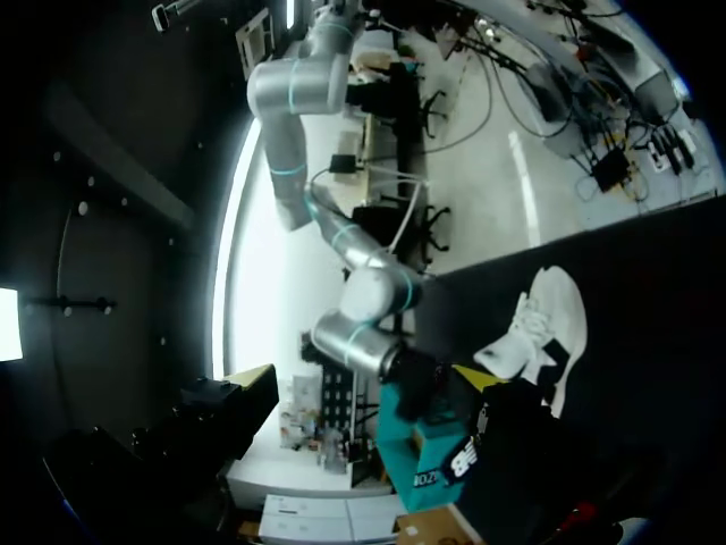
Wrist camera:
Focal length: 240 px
Which object has the greater depth, the spot at (339, 141) or the spot at (344, 168)?
A: the spot at (344, 168) B: the spot at (339, 141)
B

Need to know the nearer one: the spot at (537, 161) or the spot at (467, 449).
A: the spot at (537, 161) B: the spot at (467, 449)
B

What distance is the spot at (276, 312) from the camera at?
A: 11.68m B: 3.04m C: 22.88m D: 5.96m
B

Along the viewing direction, how far away is the spot at (323, 251)?
A: 1.50m B: 3.21m C: 0.33m D: 0.70m
B

The spot at (467, 449) to the spot at (339, 141), how far?
A: 4.04m B: 2.51m
A

In three-dimensional space, how far apart are the spot at (388, 192) and the spot at (344, 168)?
A: 1.58m B: 0.26m C: 0.86m D: 0.47m
C

